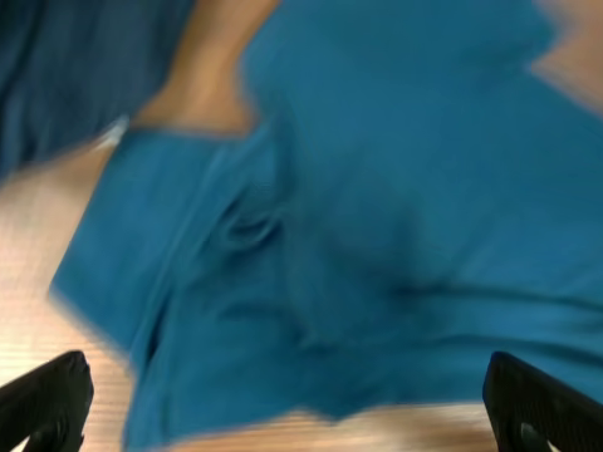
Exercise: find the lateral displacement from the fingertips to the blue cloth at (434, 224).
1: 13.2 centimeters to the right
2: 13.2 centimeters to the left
1
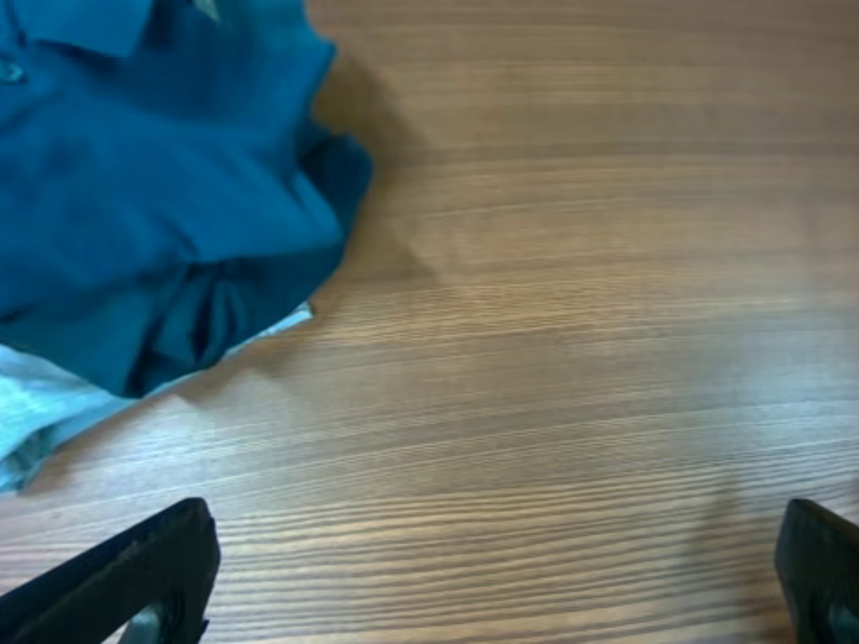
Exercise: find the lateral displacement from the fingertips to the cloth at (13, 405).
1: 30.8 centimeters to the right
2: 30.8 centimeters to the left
2
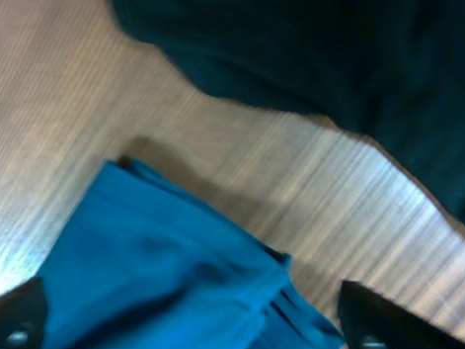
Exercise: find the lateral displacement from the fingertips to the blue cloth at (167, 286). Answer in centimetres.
1.9 centimeters to the left
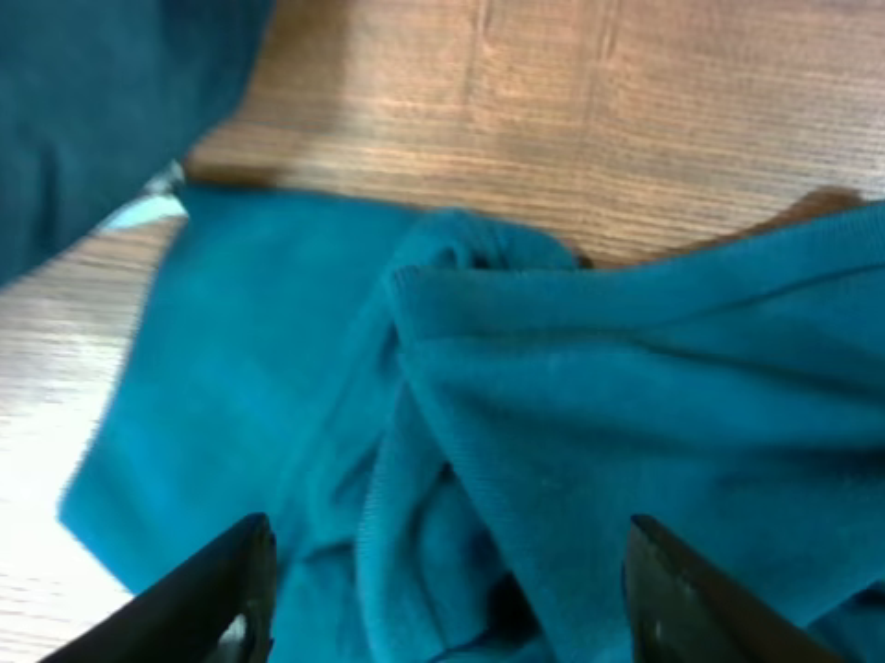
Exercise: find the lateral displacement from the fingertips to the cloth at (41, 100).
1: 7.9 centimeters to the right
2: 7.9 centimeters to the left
2
